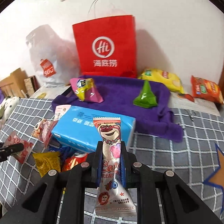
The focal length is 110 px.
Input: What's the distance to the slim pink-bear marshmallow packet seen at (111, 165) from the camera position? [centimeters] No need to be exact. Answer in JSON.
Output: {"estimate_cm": 9}
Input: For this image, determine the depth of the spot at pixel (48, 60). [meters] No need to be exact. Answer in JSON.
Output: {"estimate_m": 0.36}
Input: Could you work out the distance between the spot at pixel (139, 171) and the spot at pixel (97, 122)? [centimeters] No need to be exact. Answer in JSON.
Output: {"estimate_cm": 8}
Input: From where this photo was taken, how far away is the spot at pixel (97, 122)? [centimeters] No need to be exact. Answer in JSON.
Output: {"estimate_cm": 14}
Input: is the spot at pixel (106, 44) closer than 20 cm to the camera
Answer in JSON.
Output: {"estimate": false}
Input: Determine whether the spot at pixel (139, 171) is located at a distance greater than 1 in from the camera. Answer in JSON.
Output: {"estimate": true}
